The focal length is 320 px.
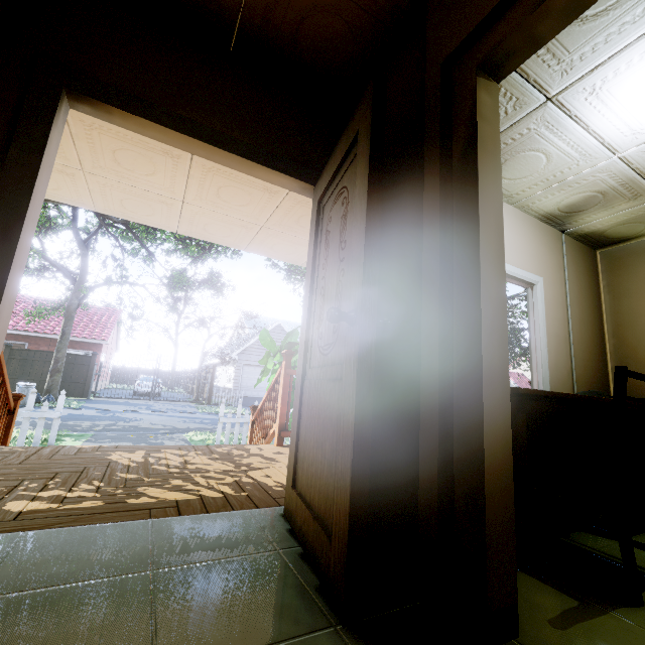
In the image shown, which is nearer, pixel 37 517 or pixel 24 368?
pixel 37 517

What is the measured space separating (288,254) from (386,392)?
4.02 metres

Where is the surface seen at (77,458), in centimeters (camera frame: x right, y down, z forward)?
(-204, 113, 268)

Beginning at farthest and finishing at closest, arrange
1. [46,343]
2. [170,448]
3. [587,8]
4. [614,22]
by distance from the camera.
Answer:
[46,343] > [170,448] > [614,22] > [587,8]

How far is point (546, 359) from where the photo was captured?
11.0ft

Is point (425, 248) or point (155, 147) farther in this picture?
point (155, 147)

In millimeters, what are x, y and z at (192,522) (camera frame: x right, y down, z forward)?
(-662, 1023, 1648)

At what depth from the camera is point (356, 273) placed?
1.30 m

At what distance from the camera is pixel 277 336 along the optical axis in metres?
26.2

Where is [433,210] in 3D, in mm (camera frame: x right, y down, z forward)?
(491, -495, 1421)

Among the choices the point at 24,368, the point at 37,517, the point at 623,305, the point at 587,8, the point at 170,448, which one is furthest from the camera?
the point at 24,368

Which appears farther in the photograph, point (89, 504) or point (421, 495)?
point (89, 504)

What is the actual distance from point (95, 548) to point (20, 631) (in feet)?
1.52

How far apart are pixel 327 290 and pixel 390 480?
97 centimetres

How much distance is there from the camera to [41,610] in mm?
972

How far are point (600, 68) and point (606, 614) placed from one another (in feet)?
9.37

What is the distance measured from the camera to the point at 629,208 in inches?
132

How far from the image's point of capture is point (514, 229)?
3.43 meters

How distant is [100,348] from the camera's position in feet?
77.2

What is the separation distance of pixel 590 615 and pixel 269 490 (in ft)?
5.66

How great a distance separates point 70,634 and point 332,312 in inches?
47.4

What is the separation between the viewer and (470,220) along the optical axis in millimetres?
1273

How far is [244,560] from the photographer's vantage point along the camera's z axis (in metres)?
1.33
